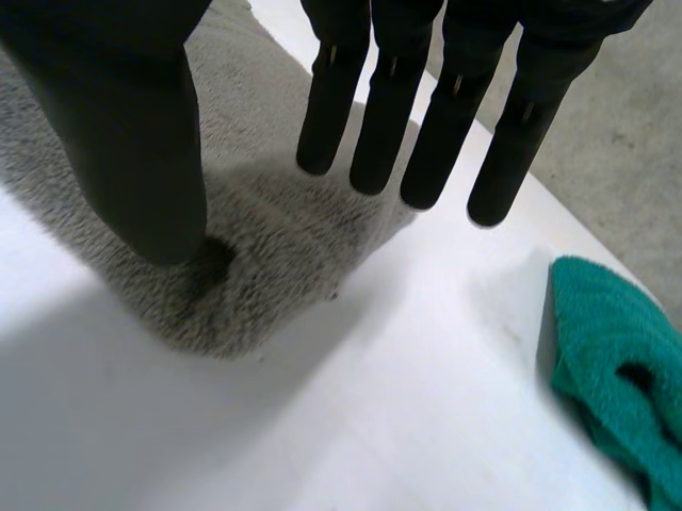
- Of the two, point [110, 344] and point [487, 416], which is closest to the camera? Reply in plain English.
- Looks like point [110, 344].
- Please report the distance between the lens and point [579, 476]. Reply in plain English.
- Roughly 260 mm from the viewpoint.
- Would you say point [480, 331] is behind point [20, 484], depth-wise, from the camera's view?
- yes
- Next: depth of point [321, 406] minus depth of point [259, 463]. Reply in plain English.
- Estimated 27 mm.
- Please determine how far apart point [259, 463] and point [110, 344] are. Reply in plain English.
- Best guess: 75 mm.
